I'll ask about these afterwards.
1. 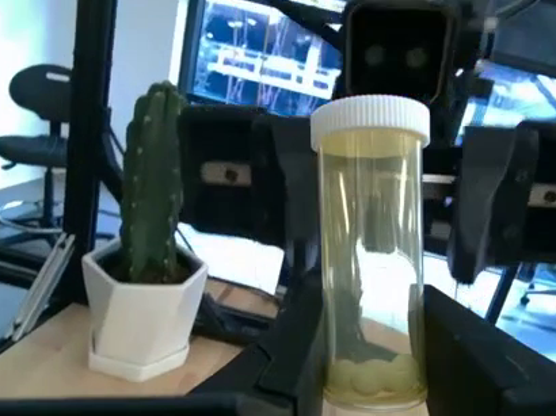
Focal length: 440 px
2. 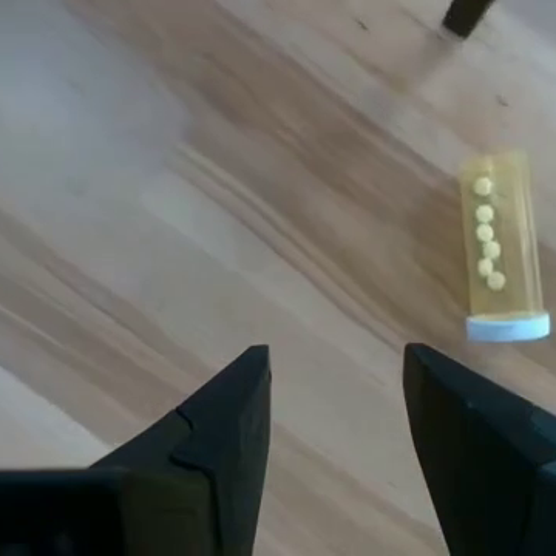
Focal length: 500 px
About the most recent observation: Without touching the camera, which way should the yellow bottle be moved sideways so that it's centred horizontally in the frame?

Left

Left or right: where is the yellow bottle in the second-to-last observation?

Right

